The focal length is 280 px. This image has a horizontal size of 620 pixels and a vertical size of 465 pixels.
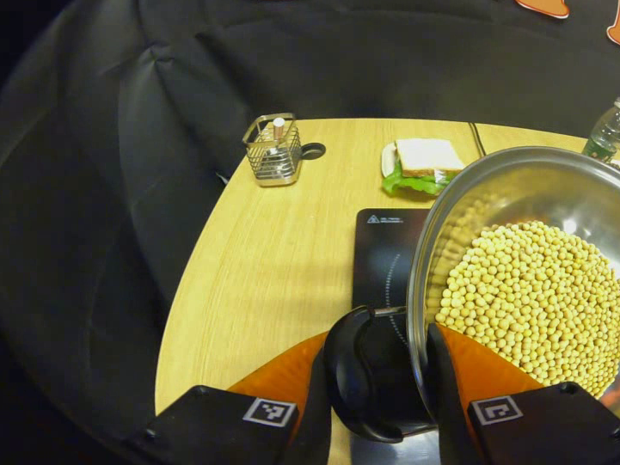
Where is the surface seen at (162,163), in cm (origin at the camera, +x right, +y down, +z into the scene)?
(-39.3, -18.5, 61.7)

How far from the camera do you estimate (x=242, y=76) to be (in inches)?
22.74

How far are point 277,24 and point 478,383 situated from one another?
692 millimetres

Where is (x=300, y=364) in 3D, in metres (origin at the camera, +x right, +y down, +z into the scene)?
(-0.007, 0.063, 0.105)

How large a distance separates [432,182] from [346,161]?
0.17m

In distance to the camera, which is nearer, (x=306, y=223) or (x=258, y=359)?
(x=258, y=359)

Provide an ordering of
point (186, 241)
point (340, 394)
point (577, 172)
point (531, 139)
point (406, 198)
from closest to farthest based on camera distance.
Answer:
point (340, 394) < point (577, 172) < point (406, 198) < point (531, 139) < point (186, 241)

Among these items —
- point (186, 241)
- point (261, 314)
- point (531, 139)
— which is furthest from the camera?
point (186, 241)

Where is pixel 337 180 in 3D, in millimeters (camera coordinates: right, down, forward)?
(44, -97, 447)

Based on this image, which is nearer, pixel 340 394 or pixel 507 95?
pixel 340 394

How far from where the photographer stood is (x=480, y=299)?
0.500ft

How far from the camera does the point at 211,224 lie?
17.06 inches

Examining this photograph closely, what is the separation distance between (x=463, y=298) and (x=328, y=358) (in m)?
0.11

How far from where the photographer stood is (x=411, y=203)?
38.1 centimetres

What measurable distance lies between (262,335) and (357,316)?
0.694 feet

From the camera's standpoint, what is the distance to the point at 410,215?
0.31 meters

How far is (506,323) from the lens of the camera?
0.447 feet

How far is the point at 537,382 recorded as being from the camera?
0.186 feet

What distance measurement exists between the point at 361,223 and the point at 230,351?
0.783 ft

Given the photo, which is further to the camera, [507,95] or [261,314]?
[507,95]

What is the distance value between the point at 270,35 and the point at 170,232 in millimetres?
605

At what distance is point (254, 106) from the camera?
0.66m

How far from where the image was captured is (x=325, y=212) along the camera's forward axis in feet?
1.33
